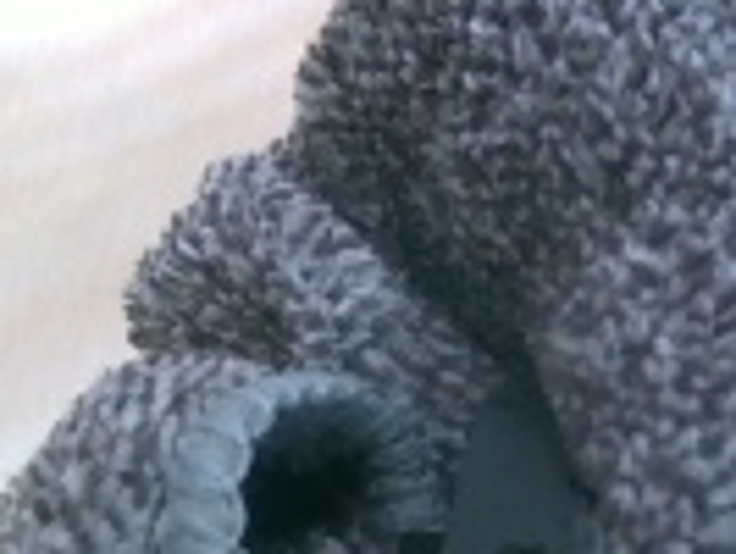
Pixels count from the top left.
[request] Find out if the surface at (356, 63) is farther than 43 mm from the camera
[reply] yes
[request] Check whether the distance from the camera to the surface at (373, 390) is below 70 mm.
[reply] no
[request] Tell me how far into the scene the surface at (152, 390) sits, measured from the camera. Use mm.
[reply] 90
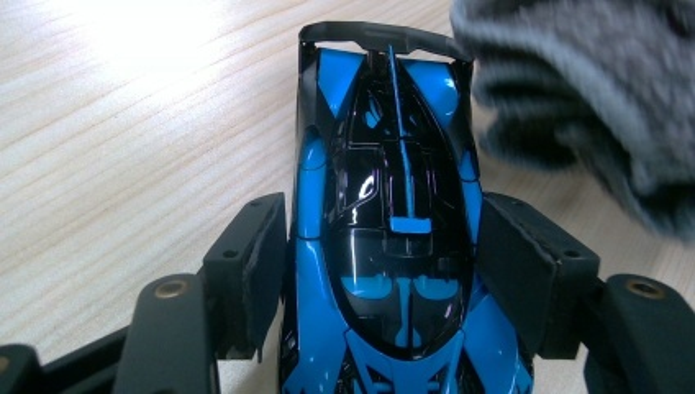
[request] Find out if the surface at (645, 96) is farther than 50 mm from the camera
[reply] yes
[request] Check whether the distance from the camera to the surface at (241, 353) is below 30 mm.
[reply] no
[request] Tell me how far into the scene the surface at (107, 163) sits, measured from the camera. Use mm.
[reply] 132
